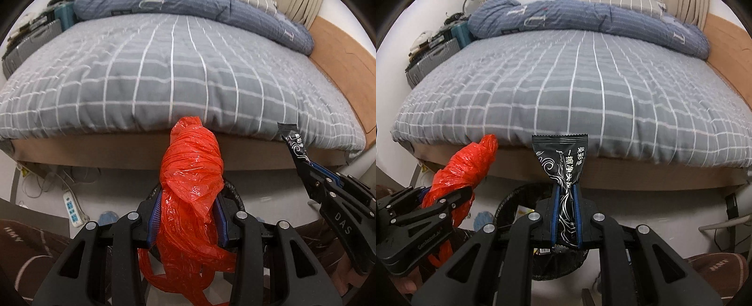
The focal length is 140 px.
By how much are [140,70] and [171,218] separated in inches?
7.37

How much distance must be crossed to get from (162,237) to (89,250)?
0.048m

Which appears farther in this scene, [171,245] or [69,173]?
[69,173]

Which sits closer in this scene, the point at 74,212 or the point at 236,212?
the point at 236,212

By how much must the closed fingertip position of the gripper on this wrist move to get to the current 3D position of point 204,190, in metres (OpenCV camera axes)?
(0.012, -0.012, -0.040)

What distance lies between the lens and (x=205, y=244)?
0.250 ft

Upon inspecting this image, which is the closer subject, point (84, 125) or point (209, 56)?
point (84, 125)

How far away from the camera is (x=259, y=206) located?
618 millimetres

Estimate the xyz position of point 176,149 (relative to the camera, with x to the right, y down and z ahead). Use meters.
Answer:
(-0.008, -0.004, 0.111)

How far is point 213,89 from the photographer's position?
0.183 m

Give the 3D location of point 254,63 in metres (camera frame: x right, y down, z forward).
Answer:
(0.147, -0.199, 0.243)

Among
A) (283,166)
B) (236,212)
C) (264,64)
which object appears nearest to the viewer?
(236,212)

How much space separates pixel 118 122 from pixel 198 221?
16.7 cm

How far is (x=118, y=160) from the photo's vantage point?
32.6 centimetres

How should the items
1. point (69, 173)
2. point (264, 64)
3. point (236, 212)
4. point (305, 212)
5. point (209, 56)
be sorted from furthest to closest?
point (305, 212)
point (69, 173)
point (264, 64)
point (209, 56)
point (236, 212)

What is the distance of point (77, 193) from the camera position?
52.6cm

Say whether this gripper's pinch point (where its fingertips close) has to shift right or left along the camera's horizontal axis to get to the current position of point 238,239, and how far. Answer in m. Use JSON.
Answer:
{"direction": "right", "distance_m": 0.026}

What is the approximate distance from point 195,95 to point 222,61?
10.4 cm

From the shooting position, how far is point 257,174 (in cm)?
69.6

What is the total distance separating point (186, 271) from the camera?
0.077m

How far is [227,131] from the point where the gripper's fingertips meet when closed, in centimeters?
13.0

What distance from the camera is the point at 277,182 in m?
0.691

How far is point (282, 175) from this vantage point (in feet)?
2.359

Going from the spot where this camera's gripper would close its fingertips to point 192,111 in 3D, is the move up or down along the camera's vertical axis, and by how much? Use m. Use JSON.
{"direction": "up", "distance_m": 0.091}

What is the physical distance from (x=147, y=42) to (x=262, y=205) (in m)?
0.773

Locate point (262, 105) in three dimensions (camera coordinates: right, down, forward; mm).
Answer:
(118, -77, 195)

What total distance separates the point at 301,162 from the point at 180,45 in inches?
11.58
